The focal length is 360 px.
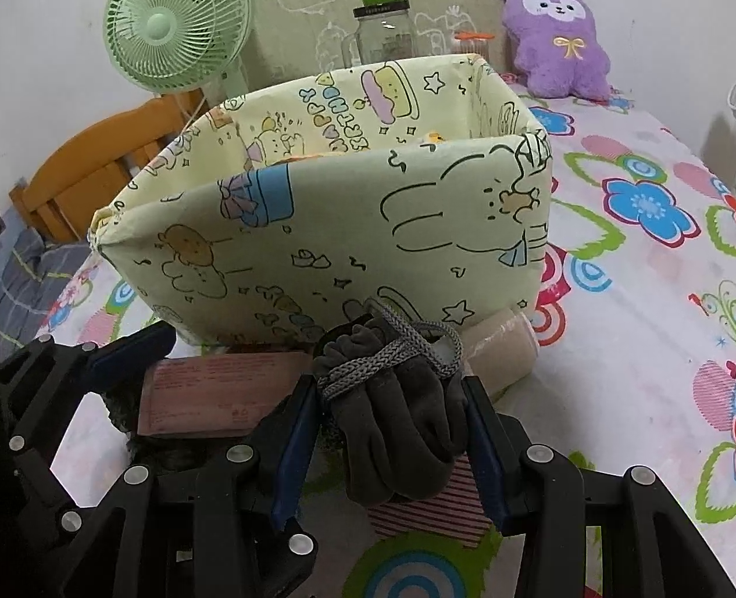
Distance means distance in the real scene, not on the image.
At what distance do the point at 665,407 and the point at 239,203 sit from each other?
19.1cm

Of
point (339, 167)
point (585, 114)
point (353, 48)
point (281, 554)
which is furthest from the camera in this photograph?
point (353, 48)

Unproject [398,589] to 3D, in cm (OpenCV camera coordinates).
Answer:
(0.9, 10.5, 9.8)

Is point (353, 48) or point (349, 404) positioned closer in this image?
point (349, 404)

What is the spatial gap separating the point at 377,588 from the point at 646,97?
2.470 feet

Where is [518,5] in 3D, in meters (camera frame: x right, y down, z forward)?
(0.196, -0.397, 0.328)

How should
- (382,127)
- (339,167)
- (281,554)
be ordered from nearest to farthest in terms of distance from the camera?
(281,554), (339,167), (382,127)

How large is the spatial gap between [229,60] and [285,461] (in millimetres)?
463

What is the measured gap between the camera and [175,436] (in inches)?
5.27

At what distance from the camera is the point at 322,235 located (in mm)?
121

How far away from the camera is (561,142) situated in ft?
0.90

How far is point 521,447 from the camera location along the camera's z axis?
78 mm

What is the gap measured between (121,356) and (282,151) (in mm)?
184

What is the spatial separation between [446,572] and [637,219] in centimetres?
23.5

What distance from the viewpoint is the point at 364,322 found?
120 millimetres

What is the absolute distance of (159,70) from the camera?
32.4 cm

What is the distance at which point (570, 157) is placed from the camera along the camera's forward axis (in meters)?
0.25

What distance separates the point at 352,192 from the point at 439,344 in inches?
2.26

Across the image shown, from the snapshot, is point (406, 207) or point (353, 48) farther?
point (353, 48)

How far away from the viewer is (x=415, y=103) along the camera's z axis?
0.21m

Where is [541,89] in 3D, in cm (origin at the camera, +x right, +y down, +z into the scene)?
(21.5, -26.5, 35.6)

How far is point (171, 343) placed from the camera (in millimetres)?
161

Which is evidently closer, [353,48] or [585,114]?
[585,114]
